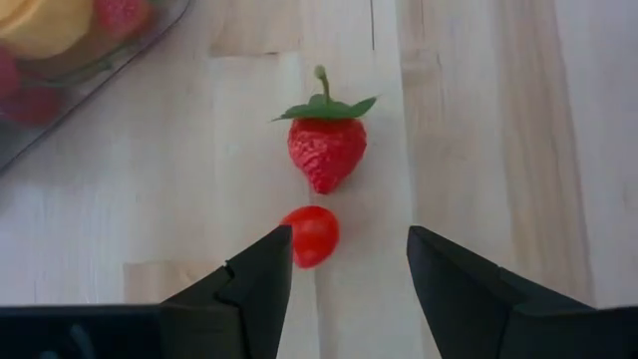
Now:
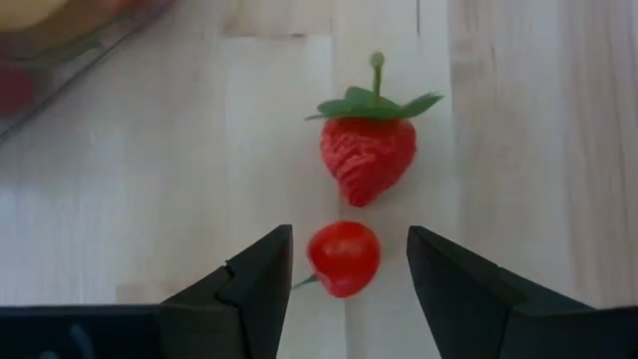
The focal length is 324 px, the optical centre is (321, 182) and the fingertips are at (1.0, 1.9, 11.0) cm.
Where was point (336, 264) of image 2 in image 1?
[302, 240]
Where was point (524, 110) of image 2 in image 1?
[467, 110]
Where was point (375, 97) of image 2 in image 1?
[326, 101]
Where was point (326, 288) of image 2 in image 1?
[294, 261]
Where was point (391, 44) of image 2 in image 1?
[350, 56]
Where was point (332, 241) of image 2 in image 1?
[299, 222]
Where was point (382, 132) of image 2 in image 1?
[334, 129]
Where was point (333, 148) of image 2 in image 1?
[294, 143]
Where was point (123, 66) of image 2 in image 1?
[129, 83]
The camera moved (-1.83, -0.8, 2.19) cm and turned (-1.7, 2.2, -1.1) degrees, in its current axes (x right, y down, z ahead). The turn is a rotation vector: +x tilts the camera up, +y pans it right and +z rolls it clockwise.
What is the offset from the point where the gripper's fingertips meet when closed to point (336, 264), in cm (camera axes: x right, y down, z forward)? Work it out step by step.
Same point in image 1: (302, 240)
Lens distortion: small
With the camera's turn undone = (302, 240) rotated by (1.7, -2.2, 1.1) degrees = (289, 230)
Shift in x = 289 − 336 = -47 px
Pixels from centre = 289 − 321 = -32 px
Depth = (focal length × move right − pixels from centre × move ahead) ÷ shift = (324 × (-1.83) − (-32) × 2.19) ÷ (-47) = (-592.92 − (-70.08)) ÷ (-47) = -522.84 ÷ (-47) = 11.1 cm
Right of the camera = (x − centre x) × depth ÷ focal length = (336 − 321) × 11.1 ÷ 324 = 0.5 cm
Down from the camera = (y − centre y) × depth ÷ focal length = (264 − 182) × 11.1 ÷ 324 = 2.8 cm
From the fingertips = (right, down, depth) − fingertips = (0.5, 2.8, 11.1) − (1.0, 1.9, 11.0) = (-0.5, 0.9, 0.1) cm
Would the fingertips close on that exact spot? yes
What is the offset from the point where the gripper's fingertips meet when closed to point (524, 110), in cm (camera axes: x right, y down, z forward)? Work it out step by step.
Same point in image 1: (467, 110)
Lens distortion: small
With the camera's turn undone = (467, 110) rotated by (1.7, -2.2, 1.1) degrees = (455, 104)
Shift in x = 455 − 524 = -69 px
Pixels from centre = 455 − 321 = 134 px
Depth = (focal length × move right − pixels from centre × move ahead) ÷ shift = (324 × (-1.83) − 134 × 2.19) ÷ (-69) = (-592.92 − 293.46) ÷ (-69) = -886.38 ÷ (-69) = 12.8 cm
Right of the camera = (x − centre x) × depth ÷ focal length = (524 − 321) × 12.8 ÷ 324 = 8.0 cm
Down from the camera = (y − centre y) × depth ÷ focal length = (110 − 182) × 12.8 ÷ 324 = -2.8 cm
From the fingertips = (right, down, depth) − fingertips = (8.0, -2.8, 12.8) − (1.0, 1.9, 11.0) = (7.0, -4.7, 1.8) cm
Would the fingertips close on that exact spot? no
